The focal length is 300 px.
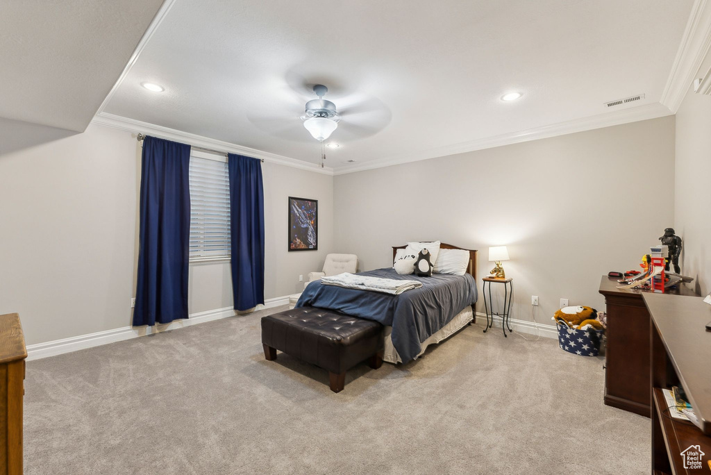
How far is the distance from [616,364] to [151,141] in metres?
4.96

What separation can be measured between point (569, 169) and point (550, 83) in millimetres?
1328

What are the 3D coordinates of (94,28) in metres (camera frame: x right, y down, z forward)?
(-1.34, -1.08, 1.55)

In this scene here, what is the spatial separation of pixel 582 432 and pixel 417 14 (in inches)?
107

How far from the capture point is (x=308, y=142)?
13.9 feet

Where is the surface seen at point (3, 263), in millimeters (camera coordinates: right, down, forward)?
(-3250, 240, 2783)

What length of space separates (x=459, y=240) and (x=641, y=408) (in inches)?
102

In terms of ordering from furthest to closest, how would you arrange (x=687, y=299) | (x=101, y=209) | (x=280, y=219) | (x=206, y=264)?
(x=280, y=219)
(x=206, y=264)
(x=101, y=209)
(x=687, y=299)

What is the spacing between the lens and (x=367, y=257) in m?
5.42

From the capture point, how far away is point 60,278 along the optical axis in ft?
10.0

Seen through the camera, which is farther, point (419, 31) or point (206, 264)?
point (206, 264)

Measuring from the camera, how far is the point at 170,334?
3.64 m

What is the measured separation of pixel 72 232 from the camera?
314 centimetres

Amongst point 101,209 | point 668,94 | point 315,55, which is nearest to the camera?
point 315,55

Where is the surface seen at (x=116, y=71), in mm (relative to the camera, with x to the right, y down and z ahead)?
(-1595, -1107, 2018)

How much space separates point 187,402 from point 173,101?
2657 millimetres

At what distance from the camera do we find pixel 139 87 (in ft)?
8.63

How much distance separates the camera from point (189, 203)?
3.88m

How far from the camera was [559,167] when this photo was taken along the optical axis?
139 inches

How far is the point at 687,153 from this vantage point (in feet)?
8.02

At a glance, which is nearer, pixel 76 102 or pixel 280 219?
pixel 76 102

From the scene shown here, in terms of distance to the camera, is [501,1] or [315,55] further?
[315,55]

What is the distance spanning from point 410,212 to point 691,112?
3100 mm
